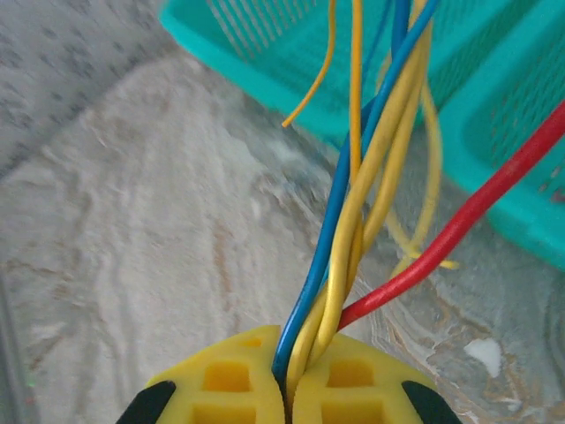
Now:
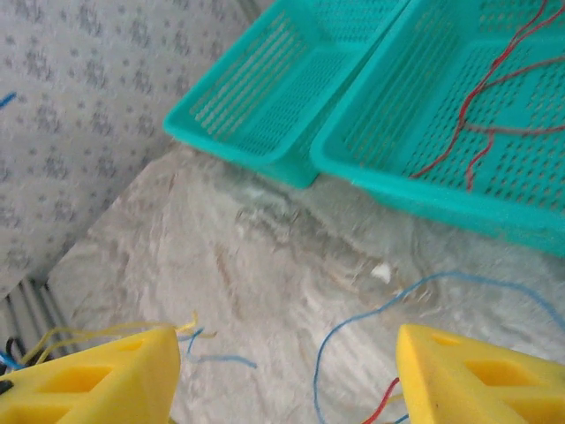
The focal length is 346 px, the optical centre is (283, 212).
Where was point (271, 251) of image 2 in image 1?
[300, 257]
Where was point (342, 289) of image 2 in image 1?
[412, 362]
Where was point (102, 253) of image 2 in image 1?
[57, 185]
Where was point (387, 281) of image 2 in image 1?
[492, 373]
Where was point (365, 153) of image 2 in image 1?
[506, 144]
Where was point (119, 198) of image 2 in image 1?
[91, 109]
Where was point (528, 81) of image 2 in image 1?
out of view
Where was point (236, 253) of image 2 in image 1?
[244, 243]
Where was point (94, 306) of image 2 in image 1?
[35, 262]
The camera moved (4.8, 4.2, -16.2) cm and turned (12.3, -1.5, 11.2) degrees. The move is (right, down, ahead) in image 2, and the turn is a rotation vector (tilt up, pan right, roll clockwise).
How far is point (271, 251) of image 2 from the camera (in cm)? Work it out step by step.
In image 1: (300, 257)
Lens distortion: small
Corrected for the turn = (300, 257) rotated by (-12.3, 1.5, -11.2) degrees = (327, 330)
Disparity in y = 330 - 251 = 79 px
Pixels from centre = 330 - 212 = 118 px
Depth = (focal length * move down - pixels from centre * move ahead) / disparity = (346 * 4.2 - 118 * (-16.2)) / 79 = (1453.2 - (-1911.6)) / 79 = 3364.8 / 79 = 42.6 cm
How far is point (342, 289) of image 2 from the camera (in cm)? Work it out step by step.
In image 1: (412, 362)
Lens distortion: small
Corrected for the turn = (412, 362) rotated by (-12.3, 1.5, -11.2) degrees = (477, 428)
Disparity in y = 428 - 289 = 139 px
Pixels from centre = 428 - 212 = 216 px
Depth = (focal length * move down - pixels from centre * move ahead) / disparity = (346 * 4.2 - 216 * (-16.2)) / 139 = (1453.2 - (-3499.2)) / 139 = 4952.4 / 139 = 35.6 cm
